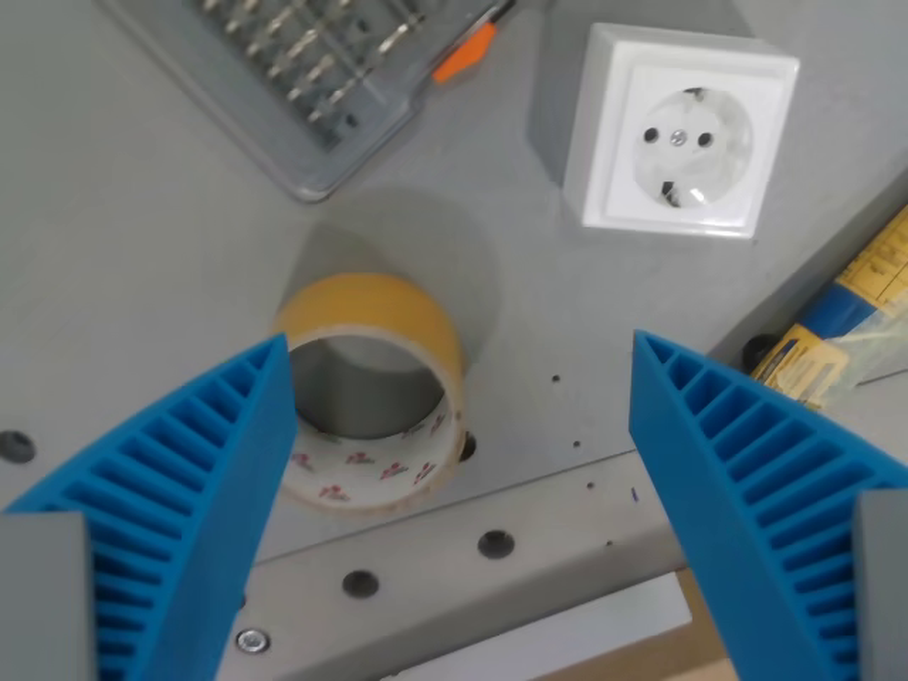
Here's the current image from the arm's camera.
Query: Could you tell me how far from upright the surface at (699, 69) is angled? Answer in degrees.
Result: approximately 79°
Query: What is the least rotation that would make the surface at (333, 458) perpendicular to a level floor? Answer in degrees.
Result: approximately 2°
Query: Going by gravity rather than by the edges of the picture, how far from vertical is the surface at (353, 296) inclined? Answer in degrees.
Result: approximately 0°
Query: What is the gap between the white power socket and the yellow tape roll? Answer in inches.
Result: approximately 2.7 inches
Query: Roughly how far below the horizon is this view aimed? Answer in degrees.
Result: approximately 64°
